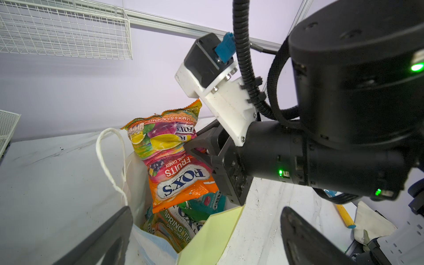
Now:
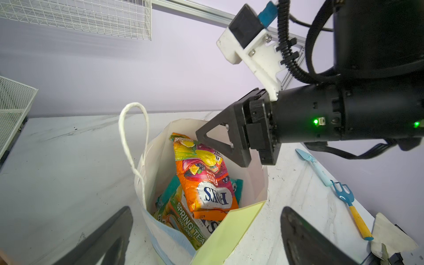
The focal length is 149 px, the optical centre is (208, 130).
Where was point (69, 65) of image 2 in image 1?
[53, 87]
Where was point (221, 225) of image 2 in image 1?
[204, 229]
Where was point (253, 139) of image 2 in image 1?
moved
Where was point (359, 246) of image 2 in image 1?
[344, 235]
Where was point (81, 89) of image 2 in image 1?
[66, 109]
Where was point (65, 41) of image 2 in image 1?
[47, 64]
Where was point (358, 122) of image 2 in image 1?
moved
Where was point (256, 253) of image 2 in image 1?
[247, 253]
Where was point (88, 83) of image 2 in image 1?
[73, 102]
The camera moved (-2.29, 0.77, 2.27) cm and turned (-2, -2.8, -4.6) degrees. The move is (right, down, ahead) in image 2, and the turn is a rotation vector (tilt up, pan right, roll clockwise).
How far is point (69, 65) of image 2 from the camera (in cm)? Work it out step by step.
Same point in image 1: (53, 87)
Lens distortion: small
Corrected for the turn = (53, 87) rotated by (2, 2.8, 4.6) degrees = (70, 72)
Parallax in y = 72 - 65 = 7 px, too small to triangulate
Depth by eye ≈ 47.0 cm
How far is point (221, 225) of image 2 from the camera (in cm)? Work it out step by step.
Same point in image 1: (204, 229)
Lens distortion: small, but non-square pixels can throw off triangulation
Depth by eye ≈ 17.0 cm
